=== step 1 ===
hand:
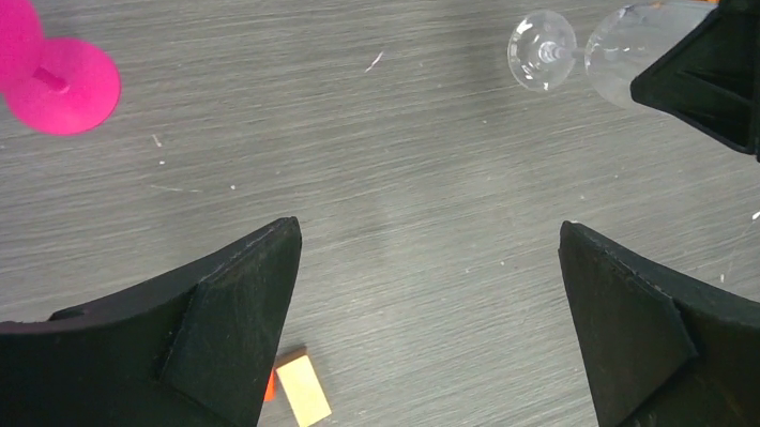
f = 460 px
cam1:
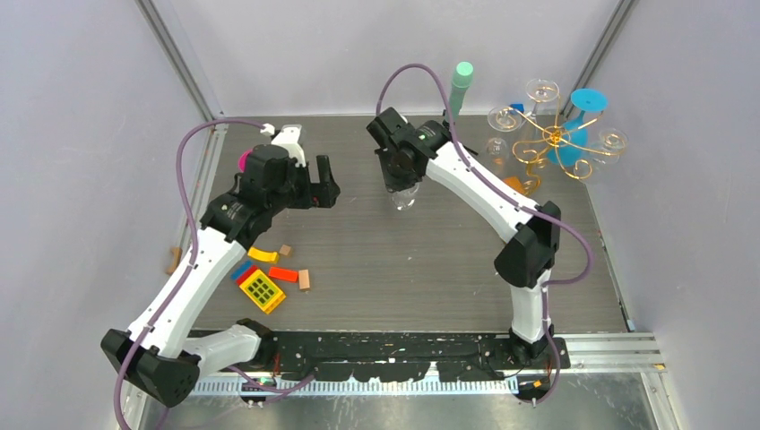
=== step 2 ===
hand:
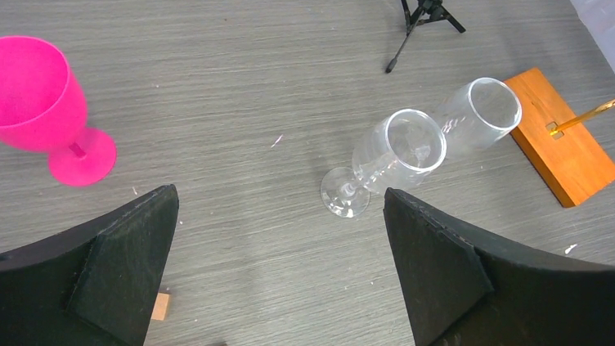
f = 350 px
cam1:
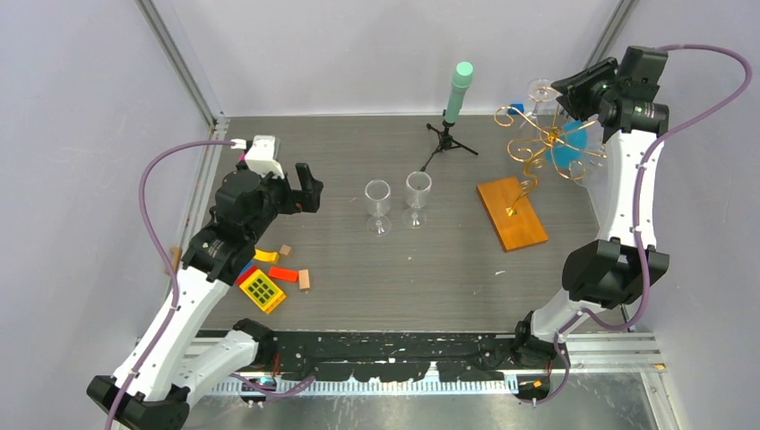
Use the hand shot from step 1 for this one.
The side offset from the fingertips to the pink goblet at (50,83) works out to 275 mm left.
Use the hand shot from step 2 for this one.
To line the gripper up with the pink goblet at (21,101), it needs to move 245 mm left.
